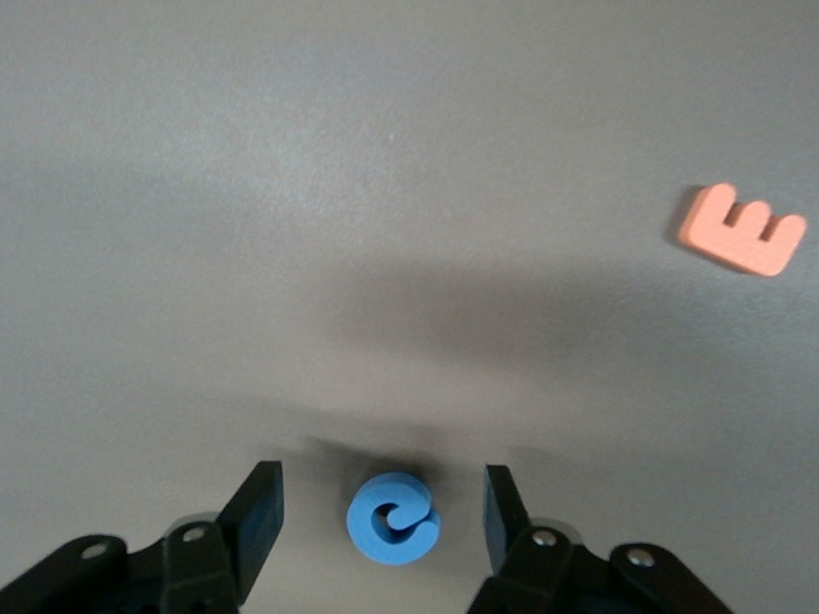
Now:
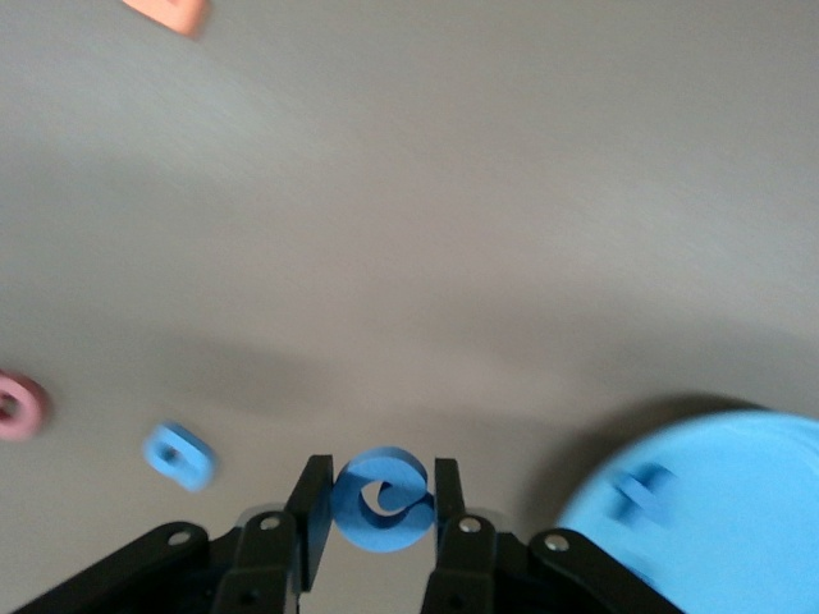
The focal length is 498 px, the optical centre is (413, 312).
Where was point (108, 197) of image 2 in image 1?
[619, 484]
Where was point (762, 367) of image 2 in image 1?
out of view
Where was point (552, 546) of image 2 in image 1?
on the gripper
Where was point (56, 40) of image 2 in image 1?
[574, 291]
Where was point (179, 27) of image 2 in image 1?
[777, 272]
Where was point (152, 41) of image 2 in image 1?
[706, 283]
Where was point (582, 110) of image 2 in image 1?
out of view
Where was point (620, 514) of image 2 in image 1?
out of view
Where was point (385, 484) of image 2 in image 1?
moved
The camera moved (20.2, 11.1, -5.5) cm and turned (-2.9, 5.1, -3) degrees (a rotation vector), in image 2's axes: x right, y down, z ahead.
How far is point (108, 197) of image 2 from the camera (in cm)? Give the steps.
Match in image 1: (619, 484)
Lens distortion: small
Corrected for the turn = (619, 484) rotated by (2.9, -5.1, 3) degrees = (558, 460)
Parallax in x = 558 - 108 = 450 px
Pixels from centre = 558 - 413 = 145 px
Depth = (focal length * move right - pixels from centre * move ahead) / parallax = (498 * 20.2 - 145 * (-5.5)) / 450 = (10059.6 - (-797.5)) / 450 = 10857.1 / 450 = 24.1 cm
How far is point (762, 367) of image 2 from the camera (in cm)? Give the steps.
Match in image 1: out of view, so can't triangulate
Depth ≈ 25.8 cm
